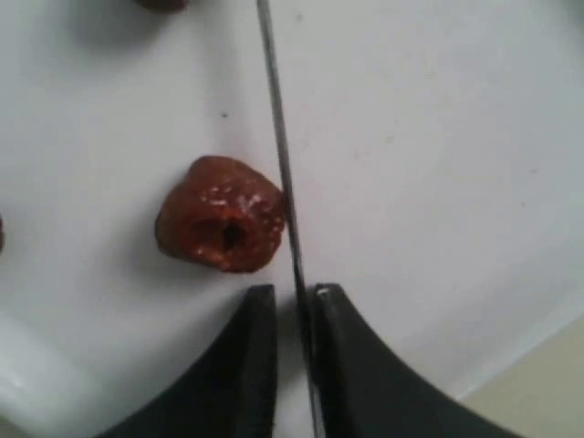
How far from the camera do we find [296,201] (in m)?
0.11

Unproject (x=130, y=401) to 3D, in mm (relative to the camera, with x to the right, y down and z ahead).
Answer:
(-45, 57, 126)

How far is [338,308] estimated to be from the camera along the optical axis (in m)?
0.10

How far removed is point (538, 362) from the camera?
0.419 feet

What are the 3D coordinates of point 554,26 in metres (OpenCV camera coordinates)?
(0.057, -0.037, 0.098)

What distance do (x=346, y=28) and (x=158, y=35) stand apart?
4.0 centimetres

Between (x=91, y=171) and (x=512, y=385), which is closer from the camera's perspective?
(x=91, y=171)

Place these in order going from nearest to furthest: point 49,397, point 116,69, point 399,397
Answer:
point 399,397 → point 116,69 → point 49,397

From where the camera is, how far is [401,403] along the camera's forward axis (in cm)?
6.7

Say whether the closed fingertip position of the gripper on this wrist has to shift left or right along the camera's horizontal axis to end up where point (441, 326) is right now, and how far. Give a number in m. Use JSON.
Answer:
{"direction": "right", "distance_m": 0.039}

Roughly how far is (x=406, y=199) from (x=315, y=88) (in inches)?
1.38

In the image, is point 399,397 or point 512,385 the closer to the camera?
point 399,397

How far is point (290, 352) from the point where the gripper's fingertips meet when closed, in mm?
12

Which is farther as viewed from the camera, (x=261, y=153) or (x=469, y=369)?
(x=469, y=369)

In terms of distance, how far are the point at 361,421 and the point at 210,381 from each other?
0.03 metres

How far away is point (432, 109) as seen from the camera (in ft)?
0.34

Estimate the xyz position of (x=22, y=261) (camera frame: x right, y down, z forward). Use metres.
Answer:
(-0.066, 0.016, 0.112)

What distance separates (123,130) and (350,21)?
0.06 m

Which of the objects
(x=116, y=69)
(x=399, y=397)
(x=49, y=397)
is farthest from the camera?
(x=49, y=397)

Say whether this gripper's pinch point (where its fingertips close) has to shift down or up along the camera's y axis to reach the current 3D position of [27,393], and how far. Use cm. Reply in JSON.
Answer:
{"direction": "down", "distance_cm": 2.1}

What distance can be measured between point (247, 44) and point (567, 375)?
0.13 meters

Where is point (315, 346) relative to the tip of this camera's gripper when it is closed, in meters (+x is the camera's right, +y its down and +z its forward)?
(0.004, 0.004, -0.010)

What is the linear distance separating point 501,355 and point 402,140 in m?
0.07

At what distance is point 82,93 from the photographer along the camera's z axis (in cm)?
10.0

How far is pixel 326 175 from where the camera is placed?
0.354 ft

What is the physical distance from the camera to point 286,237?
0.11 m

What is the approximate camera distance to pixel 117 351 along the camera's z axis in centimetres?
12.1
